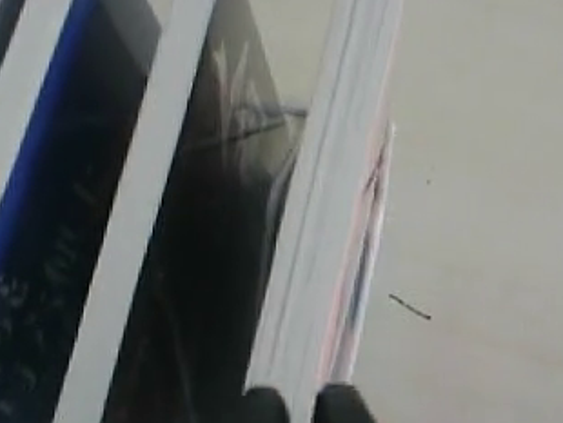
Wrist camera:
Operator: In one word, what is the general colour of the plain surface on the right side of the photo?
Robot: Beige
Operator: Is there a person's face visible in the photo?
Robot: No, no face is visible.
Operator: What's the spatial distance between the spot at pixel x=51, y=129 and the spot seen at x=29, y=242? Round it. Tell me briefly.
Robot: 0.03 m
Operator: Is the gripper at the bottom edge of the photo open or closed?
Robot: The gripper appears to be slightly open, with a gap between its two dark fingertips.
